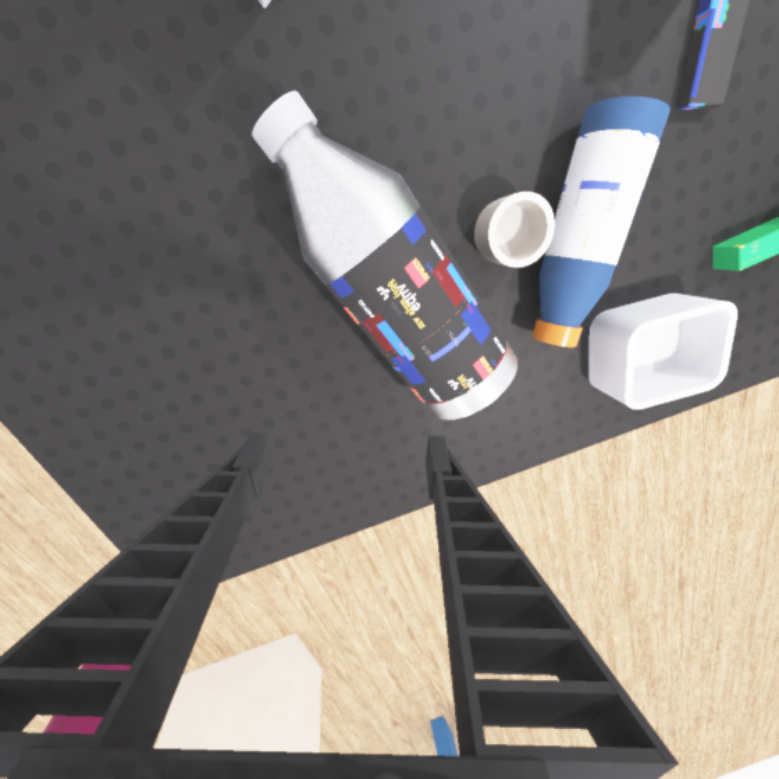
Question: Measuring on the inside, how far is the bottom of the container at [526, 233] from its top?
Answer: 0.02m

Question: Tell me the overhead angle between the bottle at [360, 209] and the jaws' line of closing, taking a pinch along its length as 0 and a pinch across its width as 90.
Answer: 52°

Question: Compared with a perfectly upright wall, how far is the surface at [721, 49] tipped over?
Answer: 90°

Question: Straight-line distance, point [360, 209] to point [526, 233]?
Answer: 0.13m

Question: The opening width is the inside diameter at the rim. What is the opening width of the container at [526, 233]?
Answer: 0.03m

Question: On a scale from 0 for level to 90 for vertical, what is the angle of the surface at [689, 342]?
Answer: 90°

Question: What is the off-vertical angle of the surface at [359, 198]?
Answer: 59°

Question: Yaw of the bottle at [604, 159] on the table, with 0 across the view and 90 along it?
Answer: 82°

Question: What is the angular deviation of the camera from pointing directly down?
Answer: 24°

